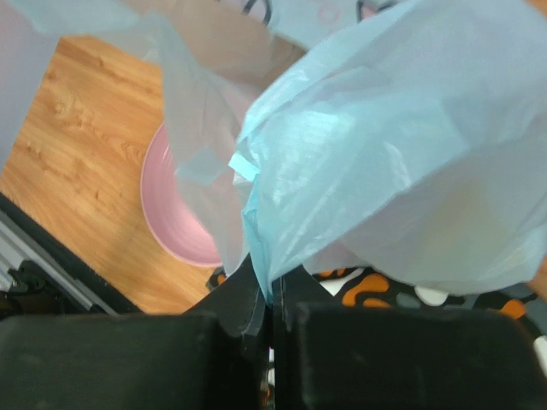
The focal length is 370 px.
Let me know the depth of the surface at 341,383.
30 millimetres.
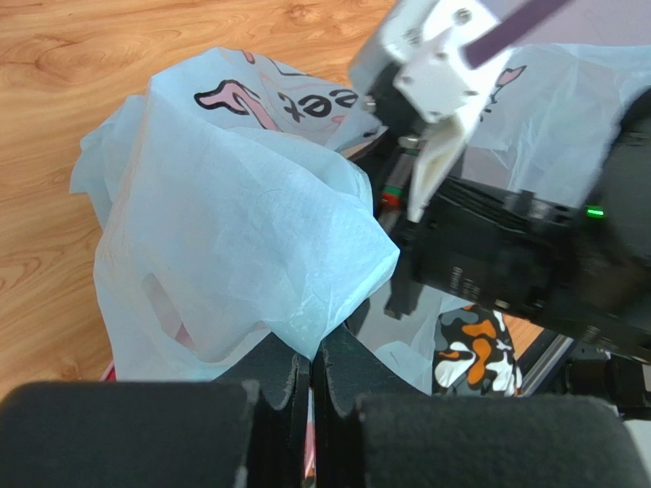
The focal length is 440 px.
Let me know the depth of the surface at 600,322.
174 millimetres.
